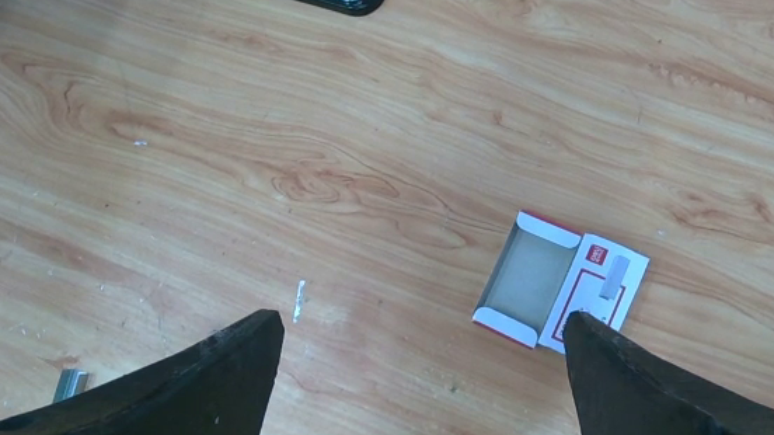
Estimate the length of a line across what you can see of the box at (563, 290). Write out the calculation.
Real span ≈ 7.8 cm
Opposite edges: (498, 262), (624, 318)
Span in the image = sqrt((624 - 498)^2 + (318 - 262)^2) = 138 px
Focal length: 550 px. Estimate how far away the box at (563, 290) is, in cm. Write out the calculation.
Depth = focal length * real span / span in the image = 550 * 7.8 / 138 = 31.1 cm
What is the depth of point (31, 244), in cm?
36.0
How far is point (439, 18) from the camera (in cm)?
35.3
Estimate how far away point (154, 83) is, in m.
0.368
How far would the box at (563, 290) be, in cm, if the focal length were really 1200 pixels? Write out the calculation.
Depth = focal length * real span / span in the image = 1200 * 7.8 / 138 = 67.8 cm
